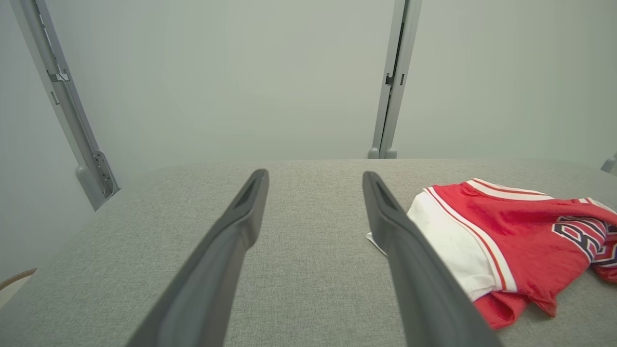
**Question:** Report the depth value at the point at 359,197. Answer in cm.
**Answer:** 37.1 cm

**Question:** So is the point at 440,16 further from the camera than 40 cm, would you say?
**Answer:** Yes

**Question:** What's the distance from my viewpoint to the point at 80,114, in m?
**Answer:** 0.736 m

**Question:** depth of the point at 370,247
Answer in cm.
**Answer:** 28.5 cm

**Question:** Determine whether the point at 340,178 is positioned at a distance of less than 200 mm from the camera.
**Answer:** No

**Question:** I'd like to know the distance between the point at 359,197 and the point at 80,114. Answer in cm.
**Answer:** 91.9 cm

